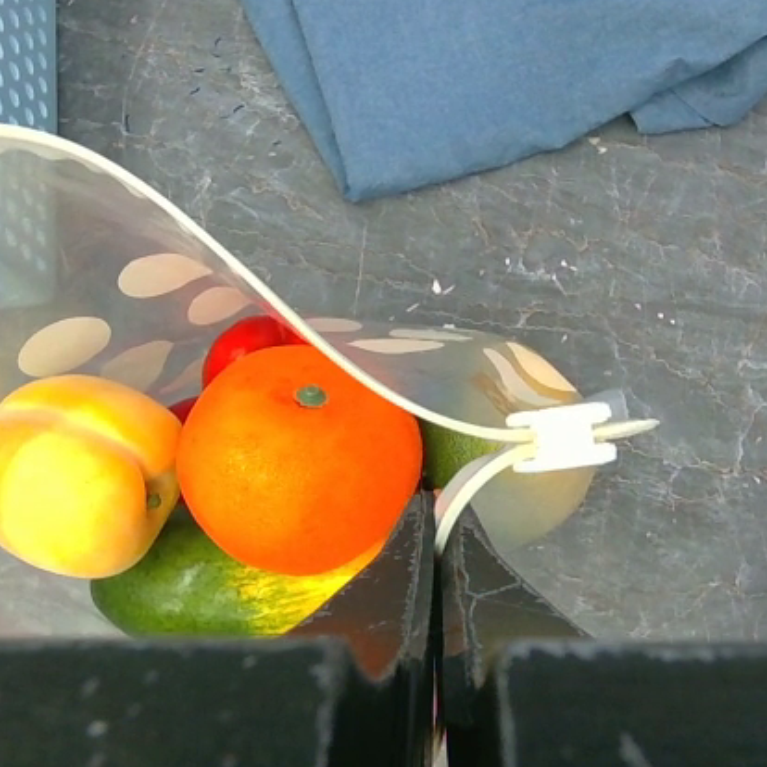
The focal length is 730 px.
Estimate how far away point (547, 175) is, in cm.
41.2
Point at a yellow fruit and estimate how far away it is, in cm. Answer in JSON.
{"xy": [63, 471], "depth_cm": 20.6}
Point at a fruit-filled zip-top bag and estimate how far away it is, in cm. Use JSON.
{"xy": [47, 310], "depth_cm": 20.5}
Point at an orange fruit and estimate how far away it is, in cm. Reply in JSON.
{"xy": [297, 462], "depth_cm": 21.2}
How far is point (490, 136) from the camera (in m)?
0.40
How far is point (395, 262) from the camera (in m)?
0.40
